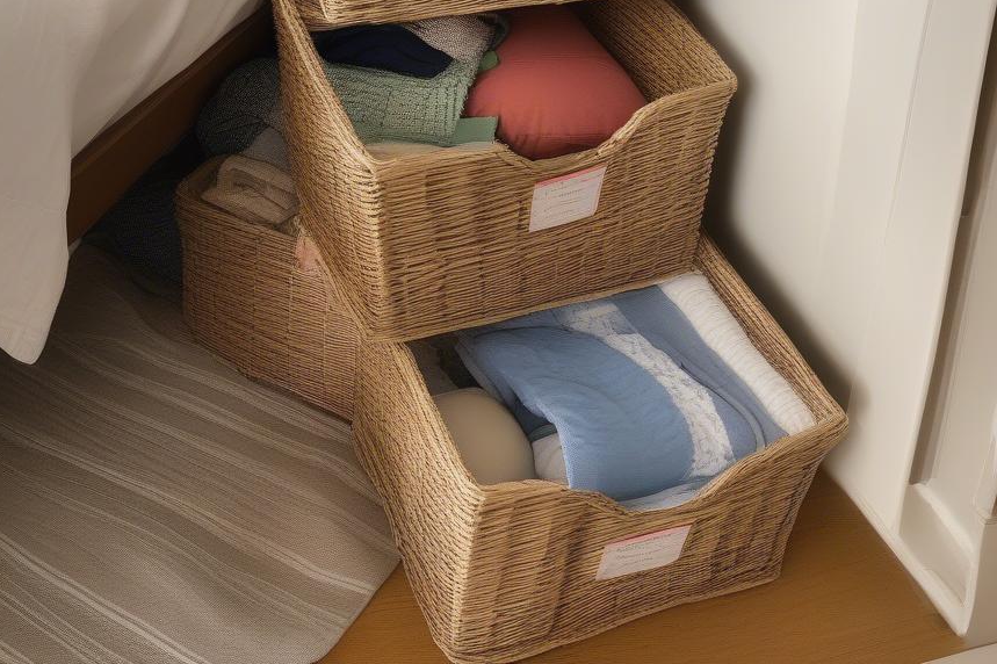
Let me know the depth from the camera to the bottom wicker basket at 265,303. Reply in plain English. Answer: The image puts the bottom wicker basket at 265,303 at a depth of 6.6 feet.
